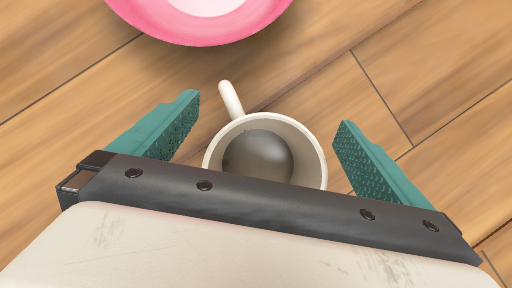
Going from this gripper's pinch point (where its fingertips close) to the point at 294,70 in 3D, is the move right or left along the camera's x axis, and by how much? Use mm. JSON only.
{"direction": "right", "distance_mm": 31}

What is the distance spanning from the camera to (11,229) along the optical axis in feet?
0.766

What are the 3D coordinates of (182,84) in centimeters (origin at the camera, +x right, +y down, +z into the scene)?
(-7.6, -6.2, 24.2)

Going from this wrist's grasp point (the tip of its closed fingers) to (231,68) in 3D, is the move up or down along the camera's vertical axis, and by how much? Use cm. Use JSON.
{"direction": "up", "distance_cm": 6.0}

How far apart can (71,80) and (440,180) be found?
1.323 feet

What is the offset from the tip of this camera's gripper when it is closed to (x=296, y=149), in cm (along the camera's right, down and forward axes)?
(2.7, 2.5, 3.0)

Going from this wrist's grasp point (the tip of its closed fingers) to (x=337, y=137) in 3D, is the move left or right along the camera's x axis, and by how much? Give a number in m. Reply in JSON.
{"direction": "right", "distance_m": 0.054}

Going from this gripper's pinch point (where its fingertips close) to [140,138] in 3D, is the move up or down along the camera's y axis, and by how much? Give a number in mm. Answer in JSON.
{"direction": "down", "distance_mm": 17}

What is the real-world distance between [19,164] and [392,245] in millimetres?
323

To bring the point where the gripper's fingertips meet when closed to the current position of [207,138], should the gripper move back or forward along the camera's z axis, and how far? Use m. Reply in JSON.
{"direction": "forward", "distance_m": 0.055}

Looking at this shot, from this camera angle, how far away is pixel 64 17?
0.775ft

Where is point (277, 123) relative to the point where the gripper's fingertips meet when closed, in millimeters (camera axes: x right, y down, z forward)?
(6, 4, -9)

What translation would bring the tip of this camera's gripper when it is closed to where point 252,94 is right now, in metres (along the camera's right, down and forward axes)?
(-0.014, -0.033, 0.061)

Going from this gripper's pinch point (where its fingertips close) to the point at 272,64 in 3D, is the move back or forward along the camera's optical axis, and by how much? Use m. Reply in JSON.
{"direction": "forward", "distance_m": 0.062}

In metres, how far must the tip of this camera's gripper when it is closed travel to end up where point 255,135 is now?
0.057

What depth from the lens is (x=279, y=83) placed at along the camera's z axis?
247mm

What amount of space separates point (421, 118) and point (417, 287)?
0.255 meters

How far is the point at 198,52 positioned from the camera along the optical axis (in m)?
0.243

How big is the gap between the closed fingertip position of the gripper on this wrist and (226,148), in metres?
0.071

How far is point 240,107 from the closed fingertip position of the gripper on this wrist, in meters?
0.028
